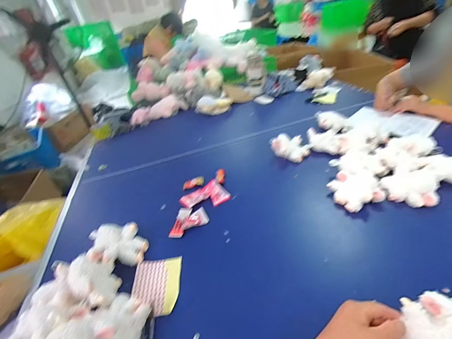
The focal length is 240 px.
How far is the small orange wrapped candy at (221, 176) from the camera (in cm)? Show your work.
Opposite edges: (221, 168), (219, 183)
True span ≈ 5.0 cm
Span in pixels = √((221 − 219)² + (183 − 168)²) = 15 px
Distance from the camera = focal length × true span ÷ span in pixels = 240 × 5.0 ÷ 15 = 80.0 cm
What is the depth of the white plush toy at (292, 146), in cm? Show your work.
Opposite edges: (270, 147), (310, 147)
True span ≈ 13.6 cm
Span in pixels = 310 − 270 = 40 px
Distance from the camera = focal length × true span ÷ span in pixels = 240 × 13.6 ÷ 40 = 81.6 cm
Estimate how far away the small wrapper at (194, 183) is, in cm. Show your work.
Opposite edges: (183, 186), (204, 180)
True span ≈ 7.3 cm
Span in pixels = √((204 − 183)² + (186 − 180)²) = 22 px
Distance from the camera = focal length × true span ÷ span in pixels = 240 × 7.3 ÷ 22 = 79.6 cm
